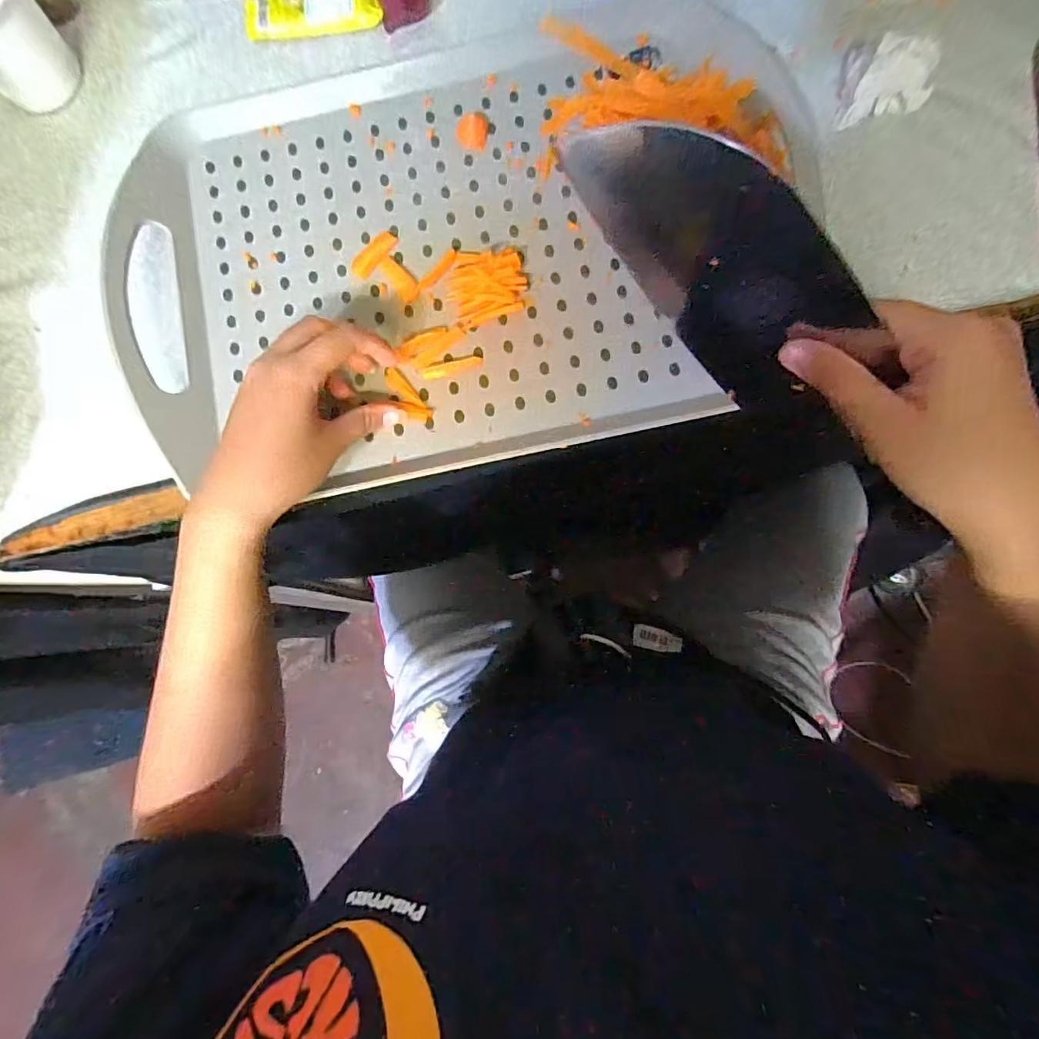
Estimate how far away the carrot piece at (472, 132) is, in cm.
36.1
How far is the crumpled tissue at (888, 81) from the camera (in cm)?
32.8
